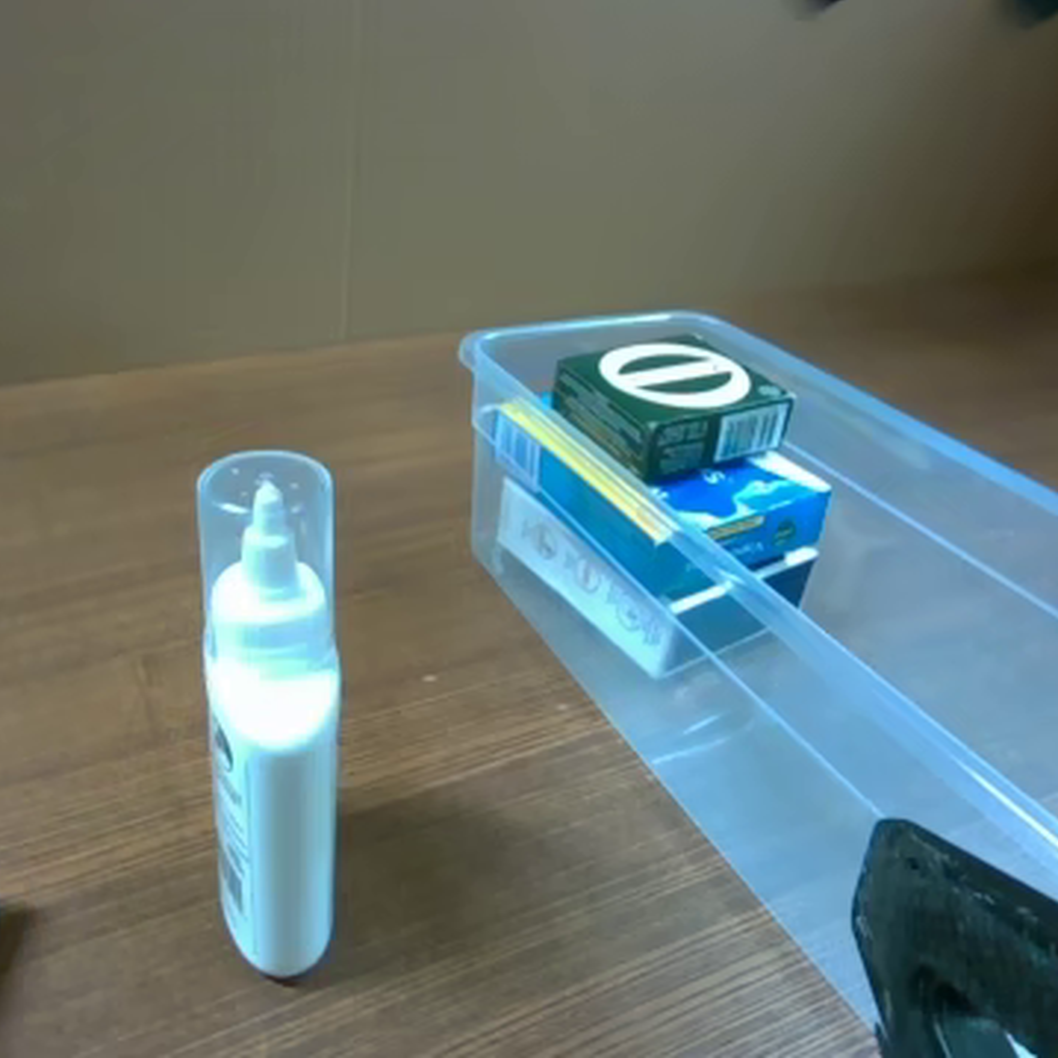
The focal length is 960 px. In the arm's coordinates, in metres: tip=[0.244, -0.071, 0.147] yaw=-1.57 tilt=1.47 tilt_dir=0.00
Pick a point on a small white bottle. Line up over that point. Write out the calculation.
Small white bottle: pixel (266, 493)
Spot straight below the gripper: below the image
Gap right in the image ≈ -0.027 m
Gap up in the image ≈ 0.114 m
Image right, in the arm's axes = (cos(yaw), sin(yaw)) = (cos(-1.57), sin(-1.57)) = (0.001, -1.000)
Image up, in the arm's axes = (-sin(yaw), cos(yaw)) = (1.000, 0.001)
Move = gap right × image right + gap up × image up = -0.027 × (0.001, -1.000) + 0.114 × (1.000, 0.001) = (0.114, 0.027) m
New position = tip + move = (0.244, -0.071) + (0.114, 0.027) = (0.358, -0.044) m
Distance to move = √(0.114² + 0.027²) = 0.117 m
Lined up before moving (within 0.02 m)? 0.117 ≥ 0.02, so no
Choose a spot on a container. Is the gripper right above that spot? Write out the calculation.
Container: pixel (1021, 688)
Spot straight below the gripper: below the image
Gap right in the image ≈ 0.222 m
Gap up in the image ≈ 0.191 m
Image right, in the arm's axes = (cos(yaw), sin(yaw)) = (cos(-1.57), sin(-1.57)) = (0.001, -1.000)
Image up, in the arm's axes = (-sin(yaw), cos(yaw)) = (1.000, 0.001)
Move = gap right × image right + gap up × image up = 0.222 × (0.001, -1.000) + 0.191 × (1.000, 0.001) = (0.191, -0.222) m
New position = tip + move = (0.244, -0.071) + (0.191, -0.222) = (0.435, -0.293) m
Distance to move = √(0.191² + (-0.222)²) = 0.293 m
Lined up (within 0.02 m)? 0.293 ≥ 0.02, so no
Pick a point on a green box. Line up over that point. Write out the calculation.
Green box: pixel (679, 411)
Spot straight below the gripper: below the image
Gap right in the image ≈ 0.100 m
Gap up in the image ≈ 0.247 m
Image right, in the arm's axes = (cos(yaw), sin(yaw)) = (cos(-1.57), sin(-1.57)) = (0.001, -1.000)
Image up, in the arm's axes = (-sin(yaw), cos(yaw)) = (1.000, 0.001)
Move = gap right × image right + gap up × image up = 0.100 × (0.001, -1.000) + 0.247 × (1.000, 0.001) = (0.247, -0.100) m
New position = tip + move = (0.244, -0.071) + (0.247, -0.100) = (0.491, -0.171) m
Distance to move = √(0.247² + (-0.100)²) = 0.266 m
Lined up before moving (within 0.02 m)? 0.266 ≥ 0.02, so no
